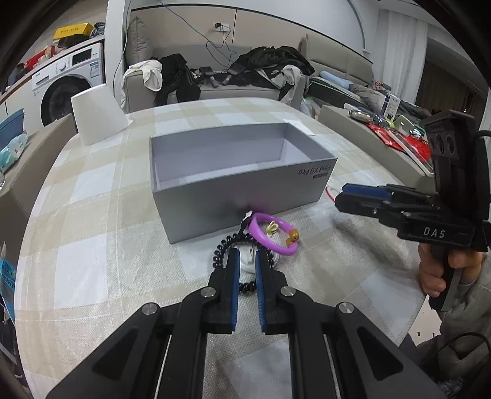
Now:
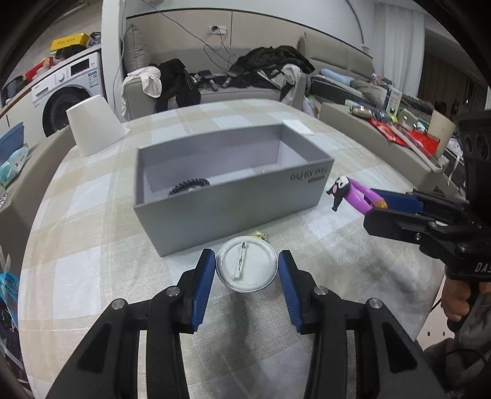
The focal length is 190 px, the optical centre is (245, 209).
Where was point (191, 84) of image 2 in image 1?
[191, 80]
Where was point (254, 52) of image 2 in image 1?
[255, 51]
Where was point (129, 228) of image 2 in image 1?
[136, 215]
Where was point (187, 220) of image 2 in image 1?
[202, 207]
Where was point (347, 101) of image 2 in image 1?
[346, 105]
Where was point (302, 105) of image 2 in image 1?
[299, 106]
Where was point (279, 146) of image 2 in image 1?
[283, 144]
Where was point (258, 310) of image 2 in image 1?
hidden
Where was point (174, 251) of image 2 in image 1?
[184, 238]
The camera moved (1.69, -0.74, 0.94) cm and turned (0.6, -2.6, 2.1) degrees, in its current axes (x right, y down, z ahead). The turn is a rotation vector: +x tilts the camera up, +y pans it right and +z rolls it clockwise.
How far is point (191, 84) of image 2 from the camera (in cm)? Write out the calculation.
In image 1: (191, 80)
Lens distortion: too large to triangulate
Estimated depth ≈ 106.2 cm
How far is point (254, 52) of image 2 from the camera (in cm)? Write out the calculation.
In image 1: (255, 51)
Lens distortion: too large to triangulate
Estimated depth ≈ 122.2 cm
